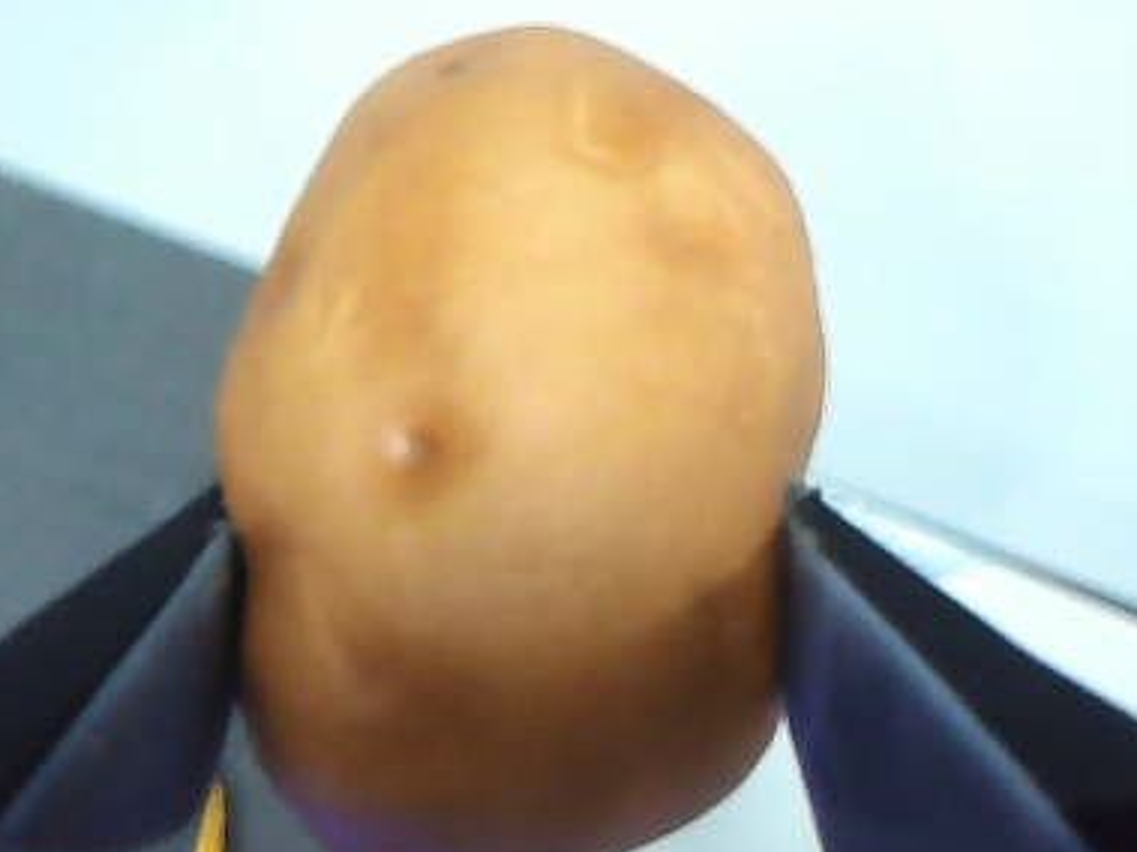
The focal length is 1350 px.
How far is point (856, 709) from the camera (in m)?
0.11
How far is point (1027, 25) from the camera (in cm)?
66.0
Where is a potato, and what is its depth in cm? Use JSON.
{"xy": [517, 418], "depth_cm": 10.3}
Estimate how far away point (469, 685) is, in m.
0.10
